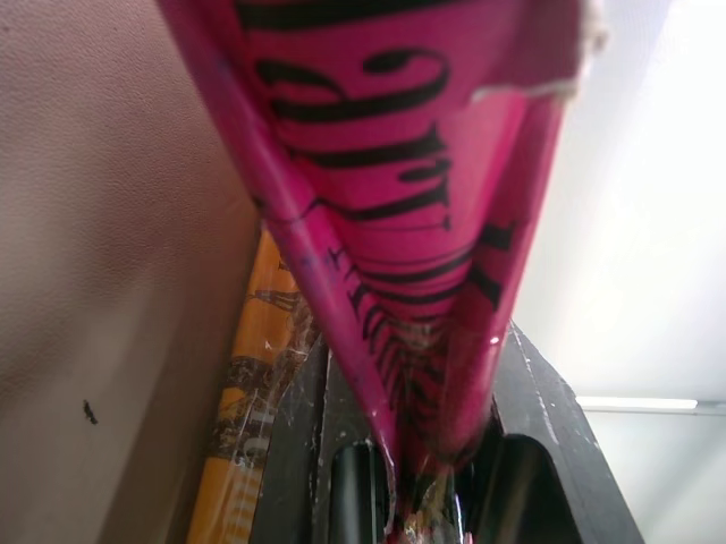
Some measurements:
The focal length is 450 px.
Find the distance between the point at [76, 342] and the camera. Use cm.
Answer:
approximately 9 centimetres
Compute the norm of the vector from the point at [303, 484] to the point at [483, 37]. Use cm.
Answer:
approximately 6 centimetres
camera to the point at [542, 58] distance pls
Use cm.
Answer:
approximately 4 centimetres
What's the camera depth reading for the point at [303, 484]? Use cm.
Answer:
approximately 6 centimetres
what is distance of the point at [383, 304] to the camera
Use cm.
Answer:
approximately 6 centimetres
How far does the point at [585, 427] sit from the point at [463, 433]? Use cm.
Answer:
approximately 2 centimetres
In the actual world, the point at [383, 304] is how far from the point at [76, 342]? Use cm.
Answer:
approximately 6 centimetres
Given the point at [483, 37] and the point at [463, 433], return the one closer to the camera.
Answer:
the point at [483, 37]
